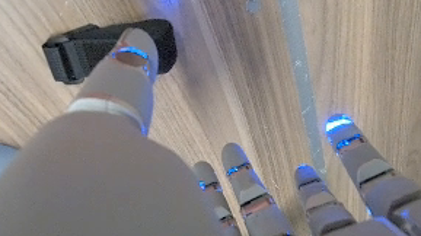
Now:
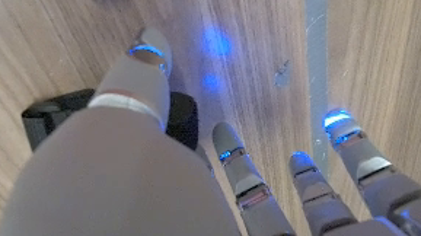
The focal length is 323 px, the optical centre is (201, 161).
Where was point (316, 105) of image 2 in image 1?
[291, 28]
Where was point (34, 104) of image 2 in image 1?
[50, 38]
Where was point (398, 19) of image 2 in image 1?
out of view
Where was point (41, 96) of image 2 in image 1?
[55, 32]
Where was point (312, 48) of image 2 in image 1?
out of view
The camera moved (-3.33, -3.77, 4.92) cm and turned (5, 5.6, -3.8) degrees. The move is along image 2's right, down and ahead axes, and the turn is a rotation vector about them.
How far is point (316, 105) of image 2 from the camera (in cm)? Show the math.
Match in image 1: (291, 28)
Lens distortion: small, but non-square pixels can throw off triangulation
Depth by eye ≈ 24.9 cm
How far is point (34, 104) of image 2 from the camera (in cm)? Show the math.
Match in image 1: (50, 38)
Lens distortion: small, but non-square pixels can throw off triangulation
Depth by eye ≈ 16.6 cm
